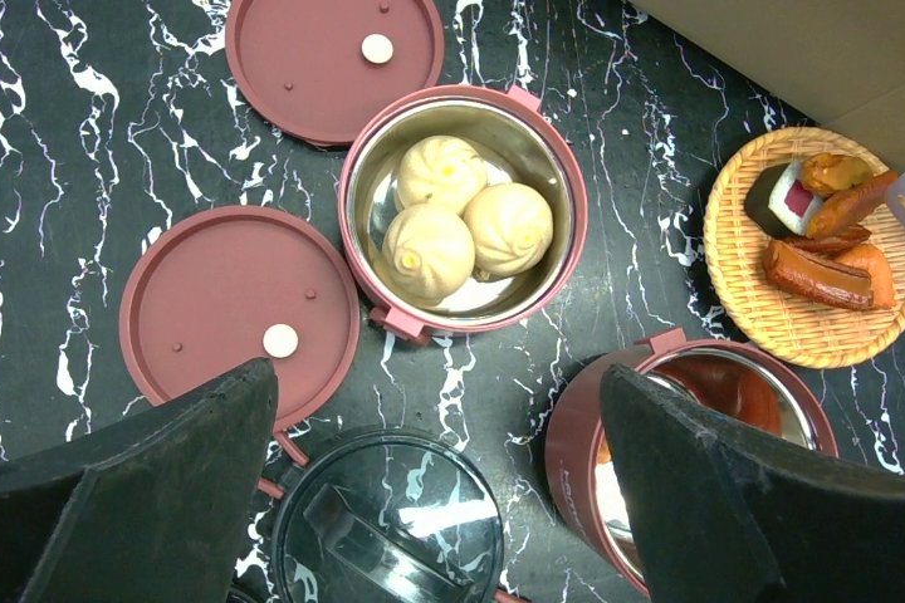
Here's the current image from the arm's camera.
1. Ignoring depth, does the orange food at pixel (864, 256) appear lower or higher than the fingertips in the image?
Higher
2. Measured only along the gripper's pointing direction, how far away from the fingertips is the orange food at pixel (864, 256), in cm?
About 19.1 cm
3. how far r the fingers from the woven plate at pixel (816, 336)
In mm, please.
About 363 mm
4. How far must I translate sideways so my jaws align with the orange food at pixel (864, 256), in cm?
30.2 cm to the right
